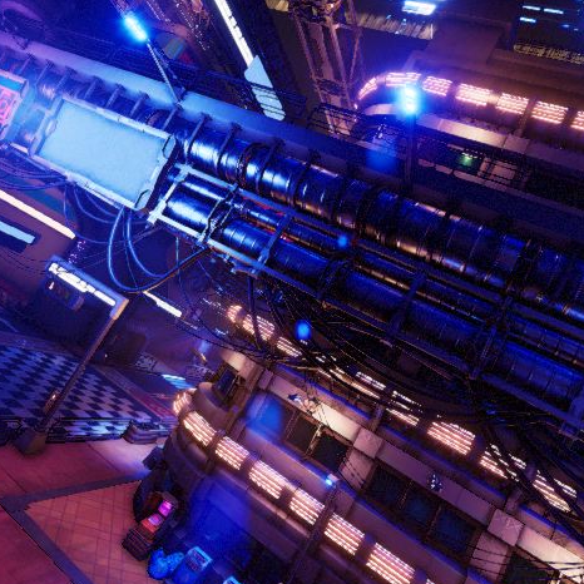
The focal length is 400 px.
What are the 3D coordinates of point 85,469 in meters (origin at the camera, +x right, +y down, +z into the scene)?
(-8.96, 7.76, 18.78)

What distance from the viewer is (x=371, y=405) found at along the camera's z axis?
1534 cm

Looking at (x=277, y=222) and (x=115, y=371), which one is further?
(x=115, y=371)

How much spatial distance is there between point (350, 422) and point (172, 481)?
8277 mm

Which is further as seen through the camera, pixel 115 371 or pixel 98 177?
pixel 115 371

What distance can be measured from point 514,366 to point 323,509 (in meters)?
7.95

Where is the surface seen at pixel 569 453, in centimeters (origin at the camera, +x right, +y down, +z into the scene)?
(724, 418, 998)

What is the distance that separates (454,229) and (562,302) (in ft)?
11.3

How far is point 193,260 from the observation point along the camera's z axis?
16.1m

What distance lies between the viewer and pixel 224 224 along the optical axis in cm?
1482

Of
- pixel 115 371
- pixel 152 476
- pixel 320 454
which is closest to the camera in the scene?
pixel 320 454

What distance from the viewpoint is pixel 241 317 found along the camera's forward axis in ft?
58.5

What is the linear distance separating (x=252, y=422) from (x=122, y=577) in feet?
20.6

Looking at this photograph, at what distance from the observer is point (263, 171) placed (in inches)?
556

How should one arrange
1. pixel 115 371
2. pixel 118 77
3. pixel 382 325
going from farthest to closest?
pixel 115 371, pixel 118 77, pixel 382 325

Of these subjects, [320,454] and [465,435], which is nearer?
[465,435]

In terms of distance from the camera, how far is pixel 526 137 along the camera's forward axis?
16639mm

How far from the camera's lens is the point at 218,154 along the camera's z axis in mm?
14898

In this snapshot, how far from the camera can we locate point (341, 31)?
20.7 meters

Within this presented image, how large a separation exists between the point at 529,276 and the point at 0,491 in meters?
18.4

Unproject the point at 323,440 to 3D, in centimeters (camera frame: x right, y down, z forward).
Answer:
(133, 586, 1605)

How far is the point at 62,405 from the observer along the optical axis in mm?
24283

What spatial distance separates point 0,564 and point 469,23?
30023 mm
